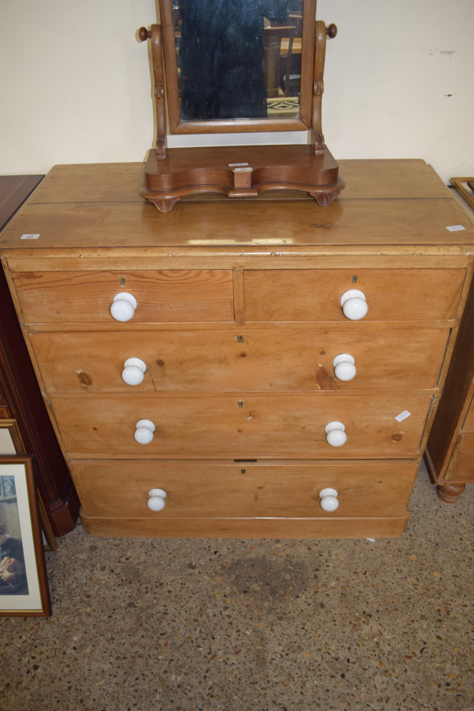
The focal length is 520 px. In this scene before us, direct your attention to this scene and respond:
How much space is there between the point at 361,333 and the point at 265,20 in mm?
849

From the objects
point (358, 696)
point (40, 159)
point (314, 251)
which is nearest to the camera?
point (314, 251)

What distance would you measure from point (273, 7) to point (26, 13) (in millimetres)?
713

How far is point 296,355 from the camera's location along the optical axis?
1389 mm

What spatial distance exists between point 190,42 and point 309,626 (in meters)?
1.71

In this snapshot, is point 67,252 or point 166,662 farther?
point 166,662

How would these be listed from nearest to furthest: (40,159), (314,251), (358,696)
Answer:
(314,251) → (358,696) → (40,159)

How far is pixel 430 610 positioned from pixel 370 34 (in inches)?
68.9

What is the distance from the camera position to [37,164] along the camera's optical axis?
5.62 feet

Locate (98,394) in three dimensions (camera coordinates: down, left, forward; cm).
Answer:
(11, 40, 148)

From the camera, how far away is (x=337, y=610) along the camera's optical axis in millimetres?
1632

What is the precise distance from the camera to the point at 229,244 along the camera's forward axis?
3.98 feet

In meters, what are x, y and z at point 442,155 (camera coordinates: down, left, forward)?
(-0.66, -0.68, 1.71)

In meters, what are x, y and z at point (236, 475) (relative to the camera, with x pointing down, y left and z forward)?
(0.38, 0.00, 1.66)

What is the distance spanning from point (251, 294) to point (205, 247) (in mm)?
166

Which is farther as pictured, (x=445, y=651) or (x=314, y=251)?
(x=445, y=651)

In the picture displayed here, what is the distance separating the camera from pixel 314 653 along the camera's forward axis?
153 cm

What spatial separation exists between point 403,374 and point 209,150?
85 centimetres

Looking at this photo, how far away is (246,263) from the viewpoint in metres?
1.23

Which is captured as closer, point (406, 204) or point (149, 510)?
point (406, 204)

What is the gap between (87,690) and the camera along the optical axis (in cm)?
147

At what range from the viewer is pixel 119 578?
173 cm

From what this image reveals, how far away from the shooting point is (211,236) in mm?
1252
